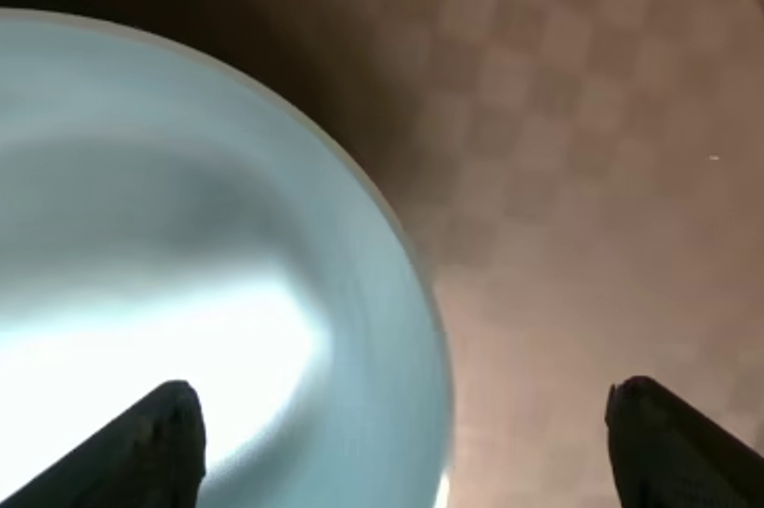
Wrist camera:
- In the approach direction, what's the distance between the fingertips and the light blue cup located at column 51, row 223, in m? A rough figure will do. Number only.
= 0.04
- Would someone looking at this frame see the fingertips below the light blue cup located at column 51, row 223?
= yes
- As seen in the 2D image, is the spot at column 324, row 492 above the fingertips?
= no
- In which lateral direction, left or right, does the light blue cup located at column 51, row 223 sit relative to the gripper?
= left
